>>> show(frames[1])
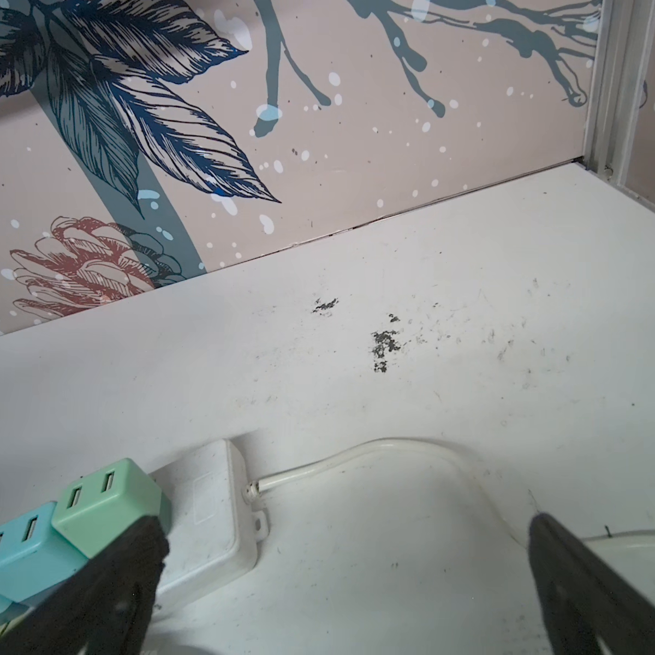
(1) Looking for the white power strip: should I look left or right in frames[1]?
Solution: left
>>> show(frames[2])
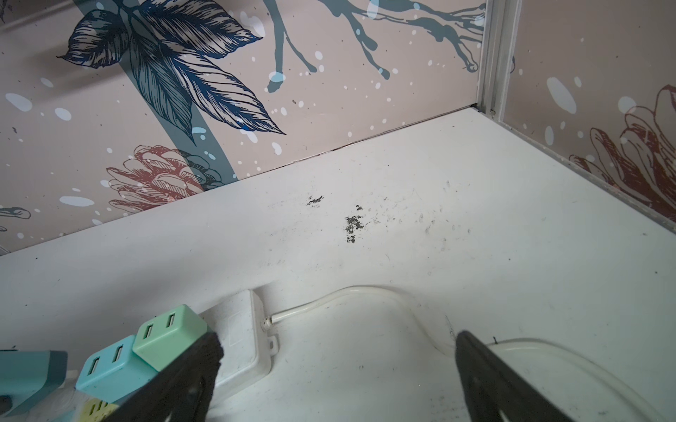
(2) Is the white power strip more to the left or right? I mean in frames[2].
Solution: left
